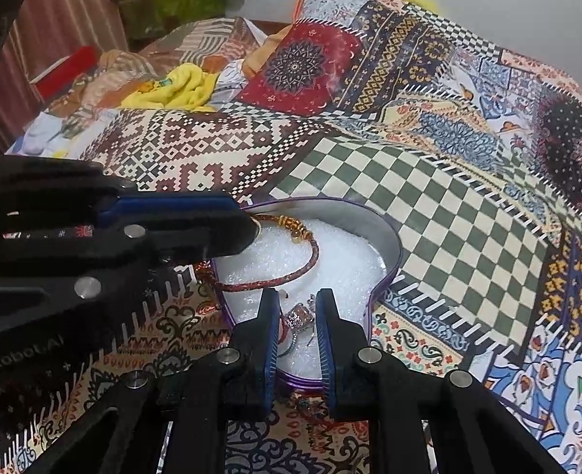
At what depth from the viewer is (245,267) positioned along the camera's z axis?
0.145 meters

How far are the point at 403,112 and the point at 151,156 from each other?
312 millimetres

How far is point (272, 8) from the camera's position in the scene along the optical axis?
1221mm

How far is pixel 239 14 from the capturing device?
1.327 metres

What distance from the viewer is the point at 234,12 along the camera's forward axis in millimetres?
1328

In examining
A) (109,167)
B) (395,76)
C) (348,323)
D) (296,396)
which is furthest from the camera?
(395,76)

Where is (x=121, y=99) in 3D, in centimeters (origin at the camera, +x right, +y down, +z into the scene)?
(-42.6, -34.0, 59.8)

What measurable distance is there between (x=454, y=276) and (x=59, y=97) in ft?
3.489

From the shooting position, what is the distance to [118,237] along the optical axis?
7.6 centimetres

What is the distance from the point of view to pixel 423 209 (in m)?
0.191

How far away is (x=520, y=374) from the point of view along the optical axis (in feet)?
0.424

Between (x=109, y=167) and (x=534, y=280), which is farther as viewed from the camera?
(x=109, y=167)

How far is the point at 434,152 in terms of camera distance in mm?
222

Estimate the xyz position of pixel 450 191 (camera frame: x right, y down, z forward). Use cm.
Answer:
(11.7, -3.2, 19.4)

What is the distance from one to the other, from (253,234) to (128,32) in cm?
182.7

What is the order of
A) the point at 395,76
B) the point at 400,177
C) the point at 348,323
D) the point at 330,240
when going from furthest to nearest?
the point at 395,76 → the point at 400,177 → the point at 330,240 → the point at 348,323

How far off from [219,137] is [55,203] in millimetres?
160

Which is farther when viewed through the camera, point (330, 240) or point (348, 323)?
point (330, 240)

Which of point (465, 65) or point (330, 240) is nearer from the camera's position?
point (330, 240)

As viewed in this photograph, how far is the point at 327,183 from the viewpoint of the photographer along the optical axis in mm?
198

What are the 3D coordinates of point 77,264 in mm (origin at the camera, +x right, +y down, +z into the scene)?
(-56, 8, 64)

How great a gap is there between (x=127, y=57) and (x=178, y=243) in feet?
3.208

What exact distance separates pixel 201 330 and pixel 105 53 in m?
1.064
